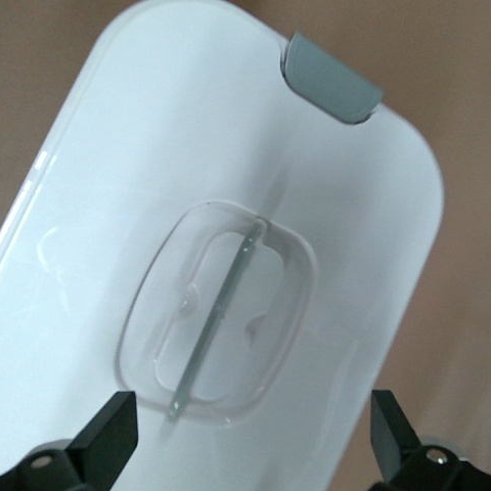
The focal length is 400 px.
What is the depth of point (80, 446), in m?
0.114
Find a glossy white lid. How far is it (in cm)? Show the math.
Position in the image: (206, 184)
Endpoints: (10, 208), (378, 372)
Apparent size = sqrt((378 - 10)^2 + (372 - 208)^2) = 403 px
Actual size ≈ 25.2 cm
Distance from the camera = focal length * actual size / apparent size = 400 * 25.2 / 403 = 25.0 cm
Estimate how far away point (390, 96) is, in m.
0.416
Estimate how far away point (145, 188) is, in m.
0.222
